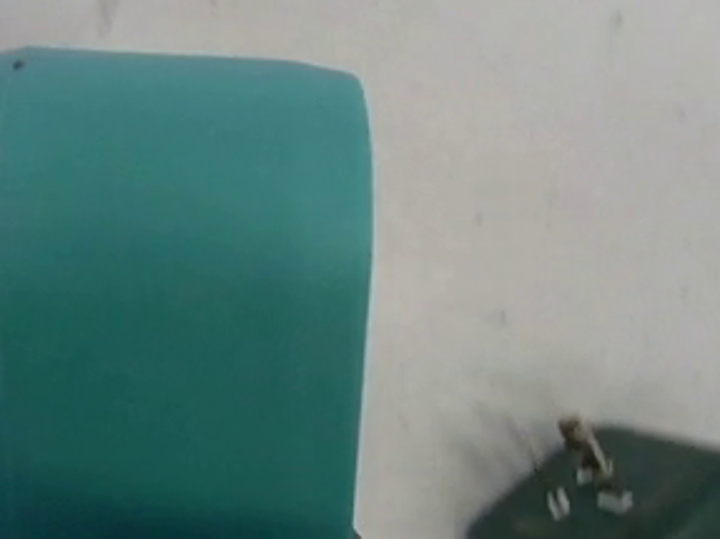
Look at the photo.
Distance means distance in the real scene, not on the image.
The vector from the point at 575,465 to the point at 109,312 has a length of 215 millimetres.
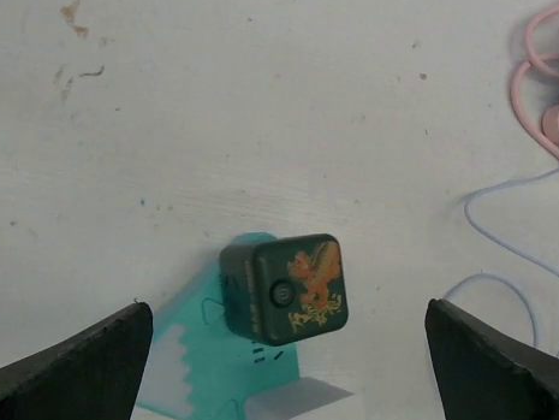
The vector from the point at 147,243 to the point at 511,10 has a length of 383 millimetres.
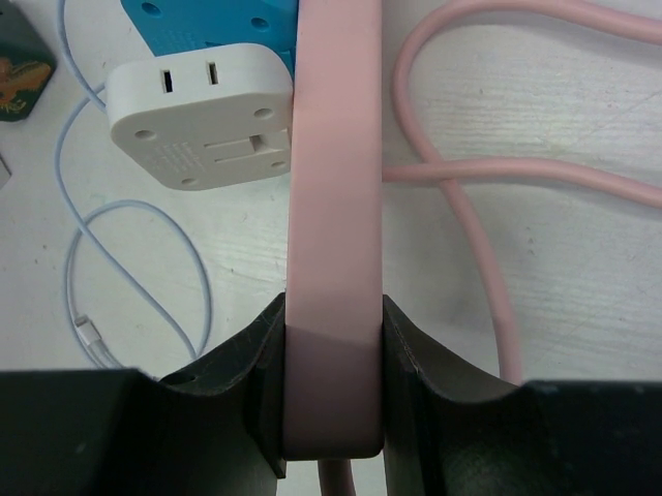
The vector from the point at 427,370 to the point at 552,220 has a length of 121 millimetres.
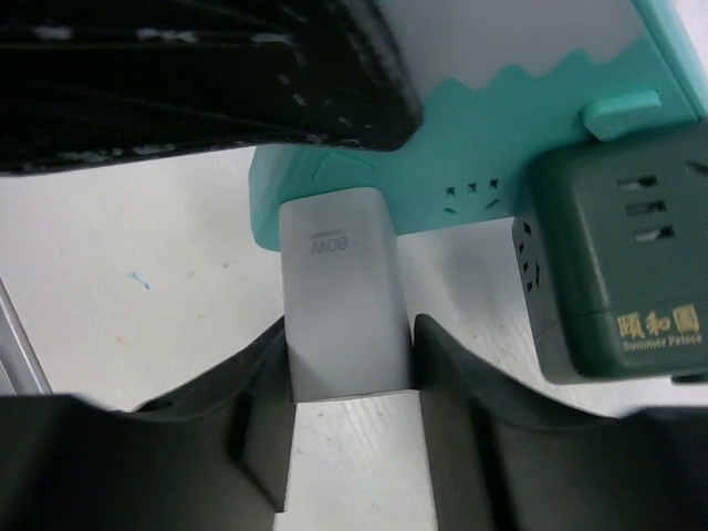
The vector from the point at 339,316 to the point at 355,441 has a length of 140 millimetres.
